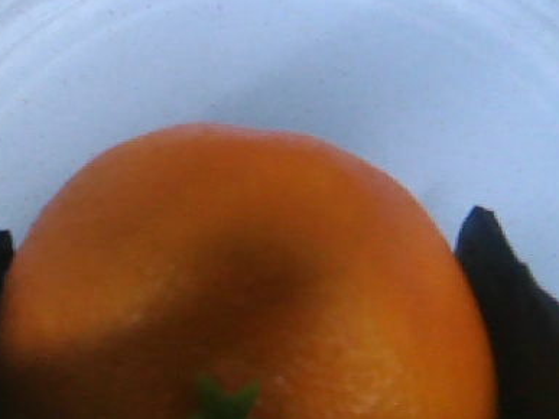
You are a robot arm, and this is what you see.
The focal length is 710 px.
Input: Which one is more in the foreground, point (113,25) or point (383,282)?
Output: Point (383,282)
Input: How far do you reckon point (113,25) is from point (142,240)?
Output: 9.6 centimeters
Input: Could you check which is nearer to the camera, point (558,113) or point (142,240)?
Output: Point (142,240)
Input: please estimate depth for point (44,387)
Output: 8.5 centimeters
